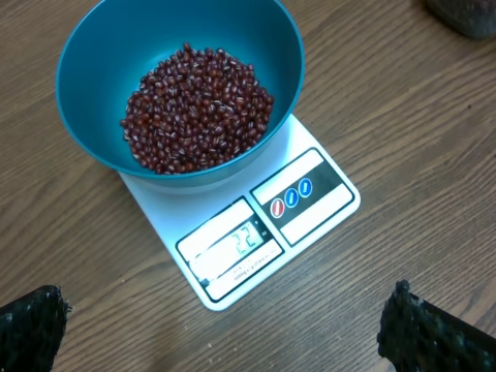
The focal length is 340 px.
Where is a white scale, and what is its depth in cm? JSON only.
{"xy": [235, 226], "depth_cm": 26.6}
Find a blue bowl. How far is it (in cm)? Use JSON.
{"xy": [129, 34], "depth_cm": 27.2}
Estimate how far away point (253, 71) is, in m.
0.28
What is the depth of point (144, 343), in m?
0.26
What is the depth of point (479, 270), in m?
0.26
